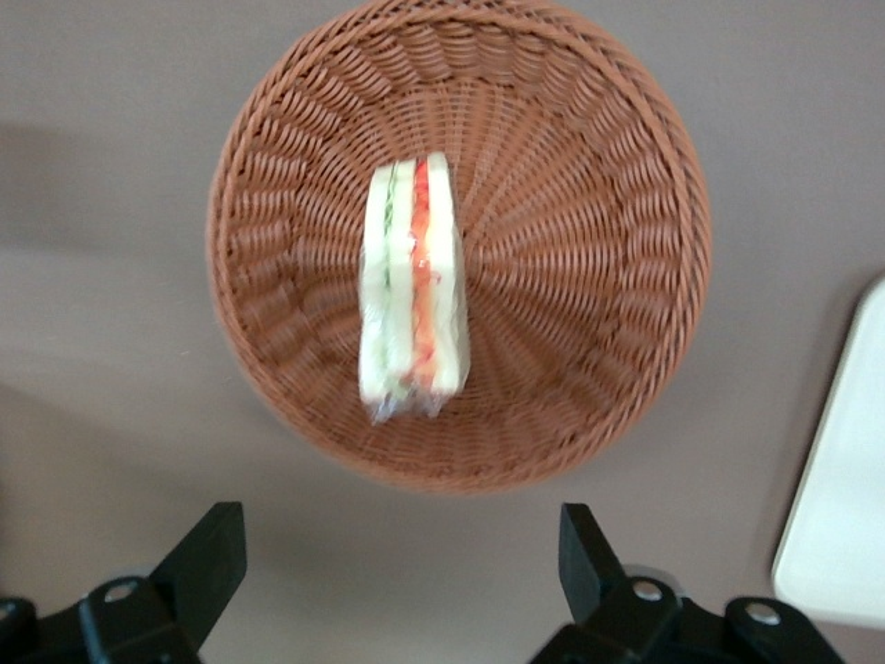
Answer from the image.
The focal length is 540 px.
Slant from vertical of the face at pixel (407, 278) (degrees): 51
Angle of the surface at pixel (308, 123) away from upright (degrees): 29
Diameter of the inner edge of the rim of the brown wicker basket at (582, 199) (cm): 27.5
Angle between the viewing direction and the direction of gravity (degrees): 15
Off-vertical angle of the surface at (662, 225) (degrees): 28
